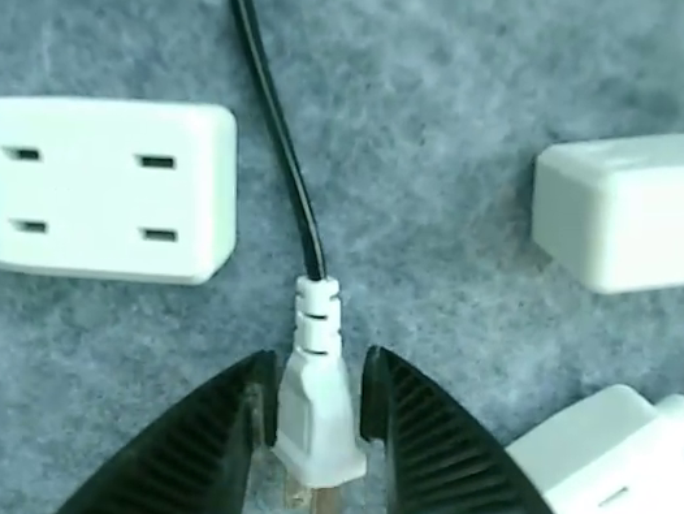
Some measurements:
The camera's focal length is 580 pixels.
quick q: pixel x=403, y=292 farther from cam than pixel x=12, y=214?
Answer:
yes
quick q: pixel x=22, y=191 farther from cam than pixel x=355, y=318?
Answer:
no
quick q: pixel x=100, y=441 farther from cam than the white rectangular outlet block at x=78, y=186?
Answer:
yes
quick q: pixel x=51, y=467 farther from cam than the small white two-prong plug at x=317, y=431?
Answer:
yes
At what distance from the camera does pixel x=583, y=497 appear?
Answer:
123 millimetres
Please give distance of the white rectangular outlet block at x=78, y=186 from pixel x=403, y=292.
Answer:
68 millimetres
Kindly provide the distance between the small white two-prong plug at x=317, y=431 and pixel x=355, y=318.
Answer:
28 millimetres
